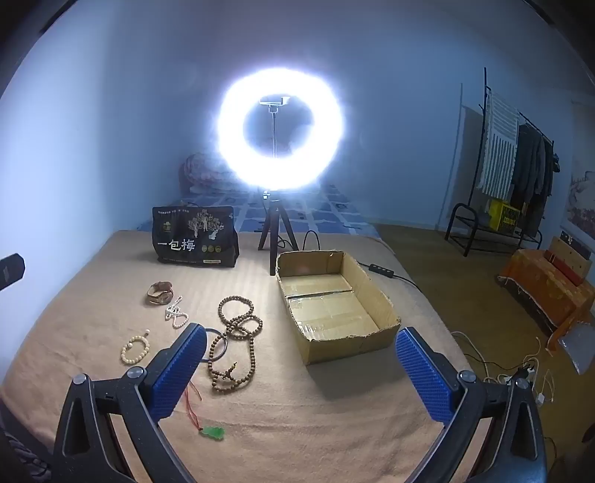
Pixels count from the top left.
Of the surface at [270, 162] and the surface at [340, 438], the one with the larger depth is the surface at [270, 162].
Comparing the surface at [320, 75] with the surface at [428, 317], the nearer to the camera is the surface at [428, 317].
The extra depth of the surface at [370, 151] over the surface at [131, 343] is 1336 millimetres.
